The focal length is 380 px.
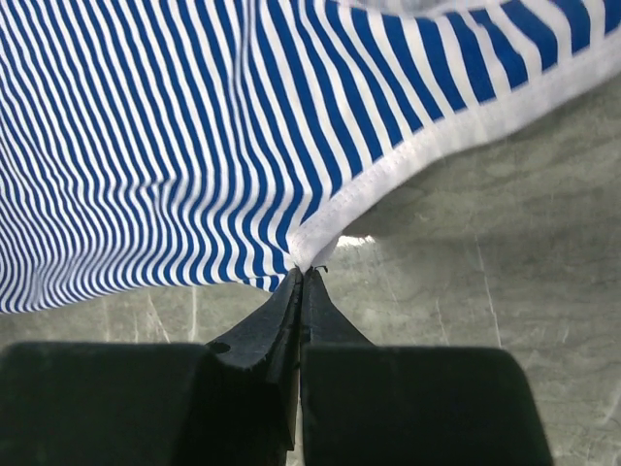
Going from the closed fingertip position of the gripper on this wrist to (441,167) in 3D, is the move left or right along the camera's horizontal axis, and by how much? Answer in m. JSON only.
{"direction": "right", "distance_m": 0.056}

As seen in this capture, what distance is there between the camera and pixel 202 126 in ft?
0.638

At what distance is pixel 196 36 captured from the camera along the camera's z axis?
17.8 cm

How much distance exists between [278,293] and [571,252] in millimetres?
115

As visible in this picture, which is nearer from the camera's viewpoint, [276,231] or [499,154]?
[499,154]

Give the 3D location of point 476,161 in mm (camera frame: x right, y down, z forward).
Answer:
(63, -27, 150)

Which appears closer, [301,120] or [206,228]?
[301,120]

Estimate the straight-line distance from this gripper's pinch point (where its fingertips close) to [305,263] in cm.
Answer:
1.0

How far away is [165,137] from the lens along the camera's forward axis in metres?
0.206

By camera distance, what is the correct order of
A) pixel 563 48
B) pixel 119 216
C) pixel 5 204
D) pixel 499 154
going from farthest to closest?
pixel 5 204, pixel 119 216, pixel 499 154, pixel 563 48

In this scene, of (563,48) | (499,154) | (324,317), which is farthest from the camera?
(499,154)

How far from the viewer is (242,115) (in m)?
0.182

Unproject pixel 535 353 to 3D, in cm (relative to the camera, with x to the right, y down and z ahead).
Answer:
(9.4, 5.3, 16.4)

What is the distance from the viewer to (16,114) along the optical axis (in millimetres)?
245

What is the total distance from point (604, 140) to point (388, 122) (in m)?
0.076

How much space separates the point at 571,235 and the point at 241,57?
15.7 centimetres

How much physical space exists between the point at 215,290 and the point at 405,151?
5.50 inches

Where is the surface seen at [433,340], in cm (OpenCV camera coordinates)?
(5.5, 5.2, 18.1)

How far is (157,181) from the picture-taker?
0.217 metres

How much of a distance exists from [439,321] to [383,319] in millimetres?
27

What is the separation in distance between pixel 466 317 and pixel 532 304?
28 mm

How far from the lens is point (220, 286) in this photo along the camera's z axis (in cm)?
22.5

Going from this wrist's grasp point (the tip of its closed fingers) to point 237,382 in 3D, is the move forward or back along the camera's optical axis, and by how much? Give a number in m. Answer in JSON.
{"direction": "back", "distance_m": 0.104}

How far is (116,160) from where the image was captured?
0.225 meters

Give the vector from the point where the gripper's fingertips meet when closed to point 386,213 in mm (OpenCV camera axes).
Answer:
(36, -27, 22)

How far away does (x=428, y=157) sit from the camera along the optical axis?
0.481 feet

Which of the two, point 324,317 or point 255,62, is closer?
point 324,317
